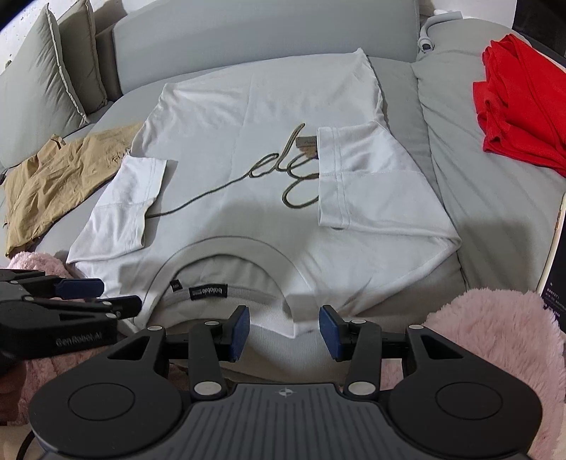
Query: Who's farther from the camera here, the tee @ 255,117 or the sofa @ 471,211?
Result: The tee.
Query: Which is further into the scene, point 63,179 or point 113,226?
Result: Point 63,179.
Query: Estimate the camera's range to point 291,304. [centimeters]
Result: Approx. 19.4 cm.
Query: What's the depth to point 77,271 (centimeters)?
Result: Approx. 25.6 cm.
